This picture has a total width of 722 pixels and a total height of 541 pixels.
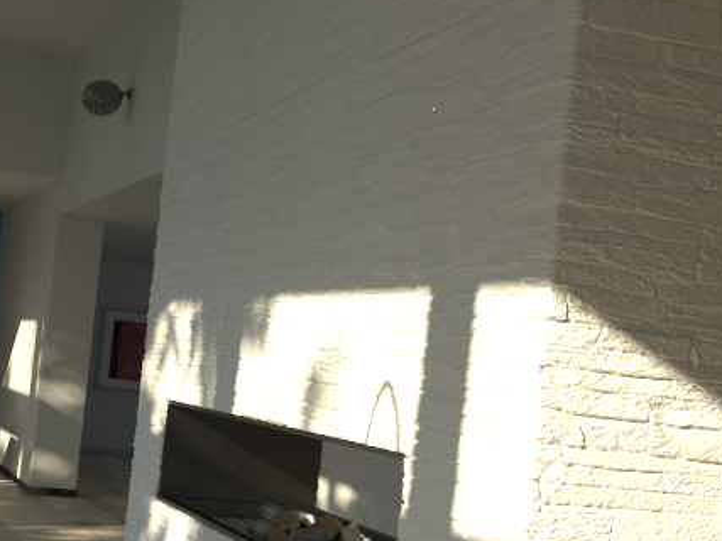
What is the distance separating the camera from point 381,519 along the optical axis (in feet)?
30.3

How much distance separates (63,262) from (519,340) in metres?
7.64

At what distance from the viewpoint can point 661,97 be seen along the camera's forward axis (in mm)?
3141

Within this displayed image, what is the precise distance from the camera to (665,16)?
3150mm

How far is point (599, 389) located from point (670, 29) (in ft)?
2.49

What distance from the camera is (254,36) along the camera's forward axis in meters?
5.41

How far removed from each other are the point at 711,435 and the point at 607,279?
41 cm

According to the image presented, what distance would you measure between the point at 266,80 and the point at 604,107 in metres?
2.28

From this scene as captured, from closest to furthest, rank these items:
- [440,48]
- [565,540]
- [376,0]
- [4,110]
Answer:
1. [565,540]
2. [440,48]
3. [376,0]
4. [4,110]

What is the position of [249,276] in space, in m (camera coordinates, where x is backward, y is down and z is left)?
(-5.09, 0.02, 0.38)

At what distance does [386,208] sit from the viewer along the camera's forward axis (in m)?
3.95

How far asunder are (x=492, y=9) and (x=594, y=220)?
65cm

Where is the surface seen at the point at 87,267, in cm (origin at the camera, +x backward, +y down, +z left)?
(-1043, -2, 191)

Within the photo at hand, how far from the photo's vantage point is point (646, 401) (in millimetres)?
3111

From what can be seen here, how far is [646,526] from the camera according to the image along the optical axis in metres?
3.11

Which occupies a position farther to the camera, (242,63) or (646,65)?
(242,63)

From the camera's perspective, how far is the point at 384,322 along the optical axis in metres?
3.87

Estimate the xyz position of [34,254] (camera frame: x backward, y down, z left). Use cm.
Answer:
(-1132, -12, 247)

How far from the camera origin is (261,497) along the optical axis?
6165 mm

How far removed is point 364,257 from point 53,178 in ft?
22.1

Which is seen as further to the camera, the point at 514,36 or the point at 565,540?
the point at 514,36

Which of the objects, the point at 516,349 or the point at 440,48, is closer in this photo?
the point at 516,349

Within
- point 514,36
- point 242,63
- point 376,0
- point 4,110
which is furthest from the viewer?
point 4,110
